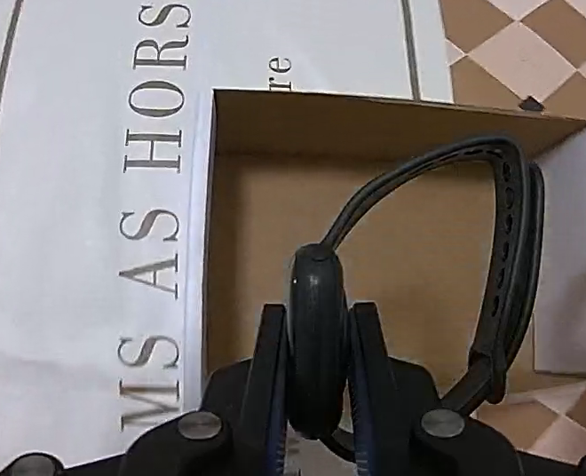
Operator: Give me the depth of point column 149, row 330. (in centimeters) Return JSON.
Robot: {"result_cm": 24.8}
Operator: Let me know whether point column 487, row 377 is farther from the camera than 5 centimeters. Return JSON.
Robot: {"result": true}
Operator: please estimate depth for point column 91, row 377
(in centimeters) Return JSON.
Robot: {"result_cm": 24.0}
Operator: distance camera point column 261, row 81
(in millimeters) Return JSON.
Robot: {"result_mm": 277}
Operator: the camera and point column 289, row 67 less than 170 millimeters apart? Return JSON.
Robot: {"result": false}
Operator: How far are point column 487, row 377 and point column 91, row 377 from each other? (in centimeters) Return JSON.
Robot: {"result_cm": 18.9}
